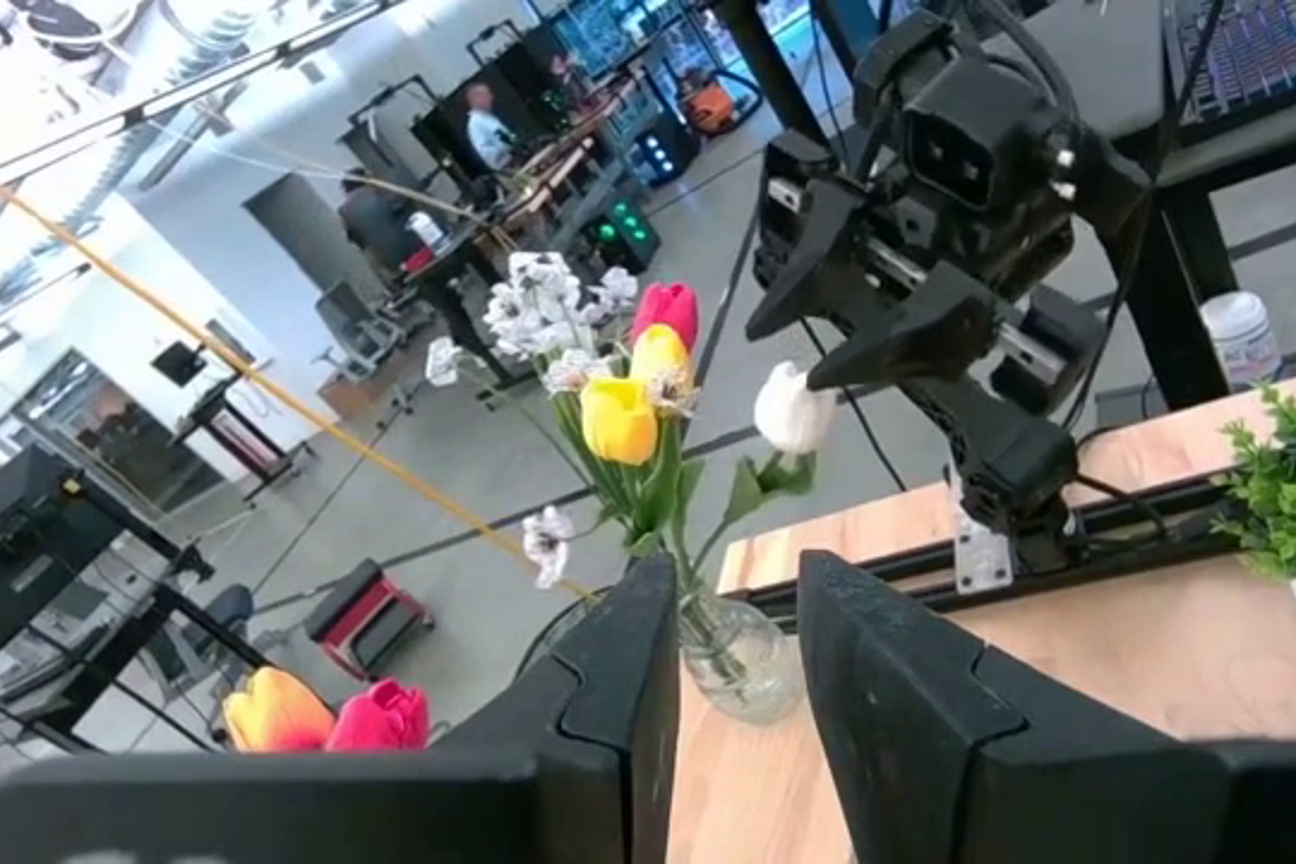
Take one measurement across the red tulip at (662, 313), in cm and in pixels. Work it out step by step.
True span: about 3.2 cm
Endpoints: (637, 309), (696, 319)
Span in pixels = sqrt((696 - 637)^2 + (319 - 309)^2) = 60 px
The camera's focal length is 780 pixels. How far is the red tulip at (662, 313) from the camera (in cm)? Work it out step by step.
Distance = focal length * true span / span in pixels = 780 * 3.2 / 60 = 41.6 cm
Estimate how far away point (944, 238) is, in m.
0.35
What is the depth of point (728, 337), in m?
3.55
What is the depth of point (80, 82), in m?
3.84
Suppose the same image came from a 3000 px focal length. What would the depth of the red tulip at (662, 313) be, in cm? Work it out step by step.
Distance = focal length * true span / span in pixels = 3000 * 3.2 / 60 = 160.0 cm
